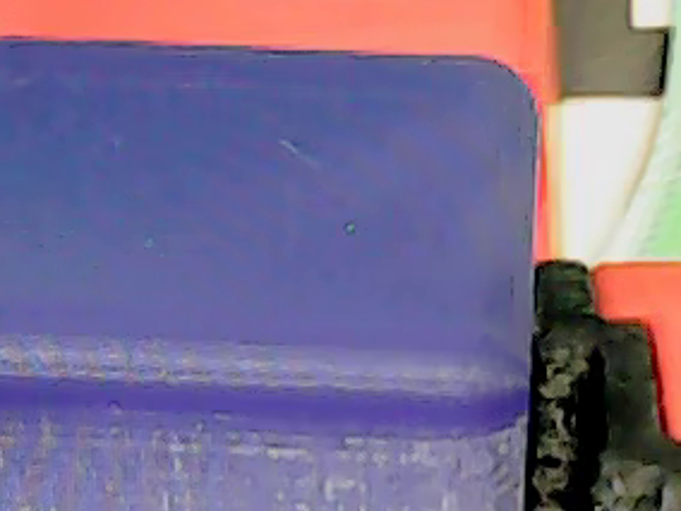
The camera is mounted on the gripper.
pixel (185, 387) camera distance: 9.6 centimeters
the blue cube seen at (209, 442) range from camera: 9.8 centimeters
